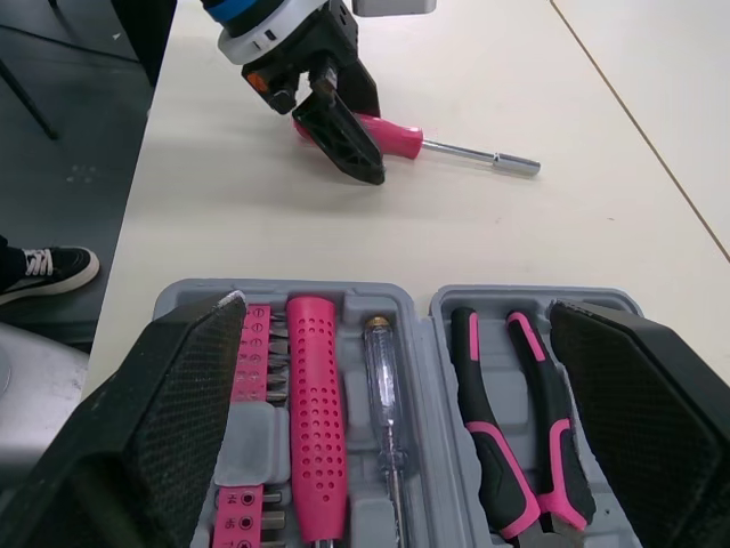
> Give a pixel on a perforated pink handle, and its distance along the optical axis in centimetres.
x=314, y=411, 18.2 centimetres
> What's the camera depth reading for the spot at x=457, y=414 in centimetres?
19.0 centimetres
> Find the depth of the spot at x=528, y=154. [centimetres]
32.6 centimetres
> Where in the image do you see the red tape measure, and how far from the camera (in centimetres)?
not in the image
